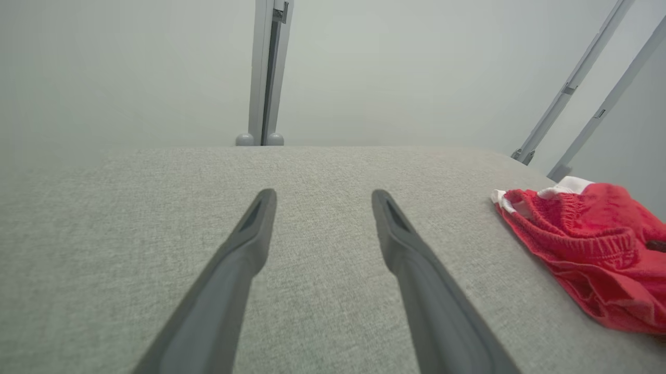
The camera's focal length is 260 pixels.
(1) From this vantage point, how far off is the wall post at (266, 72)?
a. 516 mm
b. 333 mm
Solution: a
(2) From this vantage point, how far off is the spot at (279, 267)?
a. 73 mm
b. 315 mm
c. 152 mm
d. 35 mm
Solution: c
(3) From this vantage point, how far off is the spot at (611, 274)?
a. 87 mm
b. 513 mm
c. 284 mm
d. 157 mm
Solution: d
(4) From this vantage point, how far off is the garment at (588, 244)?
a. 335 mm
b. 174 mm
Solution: b
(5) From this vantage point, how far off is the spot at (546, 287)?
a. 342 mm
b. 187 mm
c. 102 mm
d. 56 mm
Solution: b
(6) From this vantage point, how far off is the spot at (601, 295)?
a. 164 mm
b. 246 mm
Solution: a
